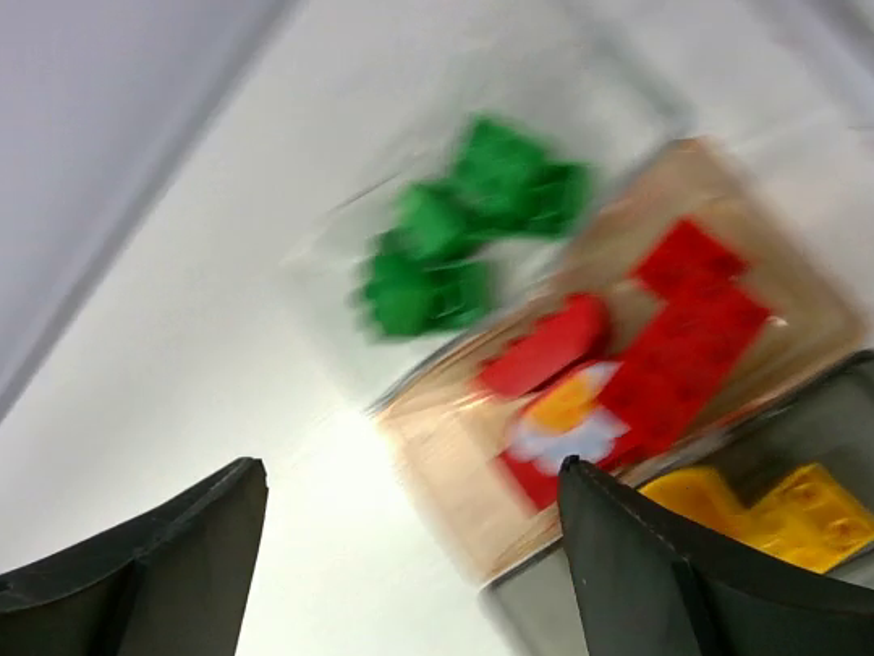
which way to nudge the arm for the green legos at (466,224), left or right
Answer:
Right, judging by the image.
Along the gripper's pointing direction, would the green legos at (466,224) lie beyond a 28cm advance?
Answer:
nope
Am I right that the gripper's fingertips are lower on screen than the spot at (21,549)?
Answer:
Nope.
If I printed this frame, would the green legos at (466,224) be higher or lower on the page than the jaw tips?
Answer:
In the frame, the green legos at (466,224) appears higher than the jaw tips.
